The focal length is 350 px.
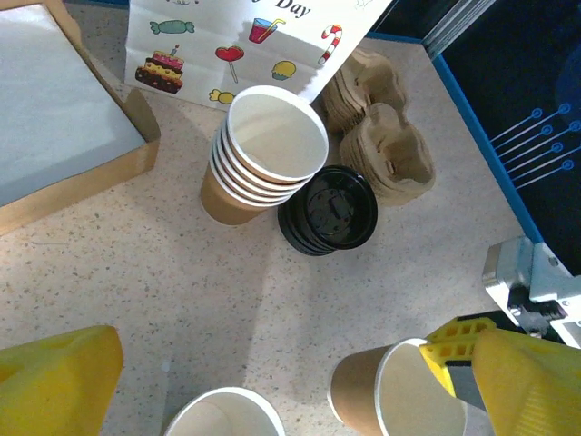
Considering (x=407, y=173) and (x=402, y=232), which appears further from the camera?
(x=402, y=232)

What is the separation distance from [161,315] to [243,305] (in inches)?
3.17

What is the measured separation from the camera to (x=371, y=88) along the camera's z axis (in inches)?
20.13

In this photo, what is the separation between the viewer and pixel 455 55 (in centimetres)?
76.4

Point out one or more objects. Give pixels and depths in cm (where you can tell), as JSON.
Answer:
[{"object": "printed bag", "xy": [226, 42], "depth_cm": 34.9}, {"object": "lidless cup", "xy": [380, 401]}]

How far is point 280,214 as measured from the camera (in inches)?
15.43

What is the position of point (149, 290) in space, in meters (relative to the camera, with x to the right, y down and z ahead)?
(-0.131, 0.068, 0.327)

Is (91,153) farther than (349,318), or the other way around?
(349,318)

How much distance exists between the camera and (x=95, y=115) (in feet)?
1.14

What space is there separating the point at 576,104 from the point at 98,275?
76.4 cm

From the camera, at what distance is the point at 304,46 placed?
0.36 meters

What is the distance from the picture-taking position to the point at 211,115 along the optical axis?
1.426 ft

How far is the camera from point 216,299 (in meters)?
0.35

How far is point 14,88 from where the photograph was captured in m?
0.33

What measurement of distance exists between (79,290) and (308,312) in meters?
0.22

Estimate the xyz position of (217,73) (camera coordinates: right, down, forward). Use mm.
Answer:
(-81, -160, 390)

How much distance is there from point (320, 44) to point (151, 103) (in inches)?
7.93

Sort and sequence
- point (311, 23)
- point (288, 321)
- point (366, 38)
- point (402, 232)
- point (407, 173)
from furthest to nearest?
point (366, 38)
point (402, 232)
point (407, 173)
point (288, 321)
point (311, 23)
